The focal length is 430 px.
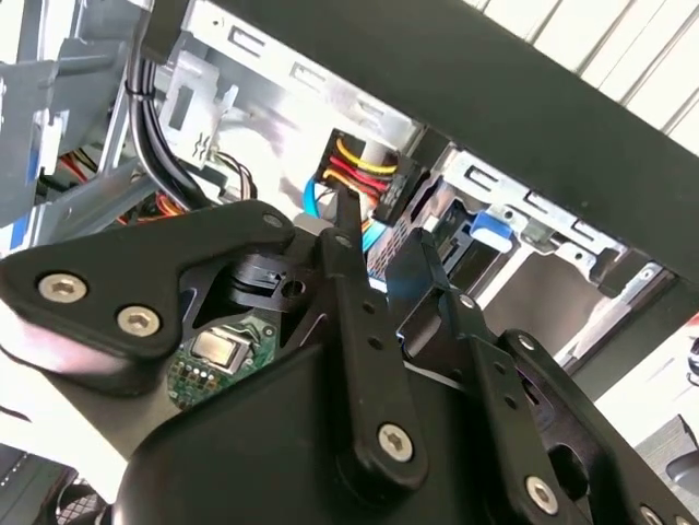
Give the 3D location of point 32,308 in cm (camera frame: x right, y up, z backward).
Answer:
(-4.5, -0.7, -6.1)

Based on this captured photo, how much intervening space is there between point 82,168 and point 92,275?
0.26m

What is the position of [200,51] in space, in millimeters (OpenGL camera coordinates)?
(-84, 118, -244)

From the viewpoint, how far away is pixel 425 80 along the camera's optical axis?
13.5 centimetres

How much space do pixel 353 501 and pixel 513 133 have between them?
4.78 inches

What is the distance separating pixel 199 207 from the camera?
0.24 metres

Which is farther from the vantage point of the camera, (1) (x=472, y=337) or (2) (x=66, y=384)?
(1) (x=472, y=337)

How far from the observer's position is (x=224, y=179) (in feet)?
1.08

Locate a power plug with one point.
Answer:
(400, 191)

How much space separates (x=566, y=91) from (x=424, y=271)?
0.07m

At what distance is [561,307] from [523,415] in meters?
0.15

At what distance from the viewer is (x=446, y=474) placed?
72 millimetres

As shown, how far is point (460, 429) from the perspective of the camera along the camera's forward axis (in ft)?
0.27

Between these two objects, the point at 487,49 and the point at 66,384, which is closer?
the point at 66,384

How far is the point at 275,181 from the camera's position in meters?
0.34

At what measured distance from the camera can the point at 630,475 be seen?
0.283 feet

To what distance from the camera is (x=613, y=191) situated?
0.15 m

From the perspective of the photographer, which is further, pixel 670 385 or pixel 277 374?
pixel 670 385
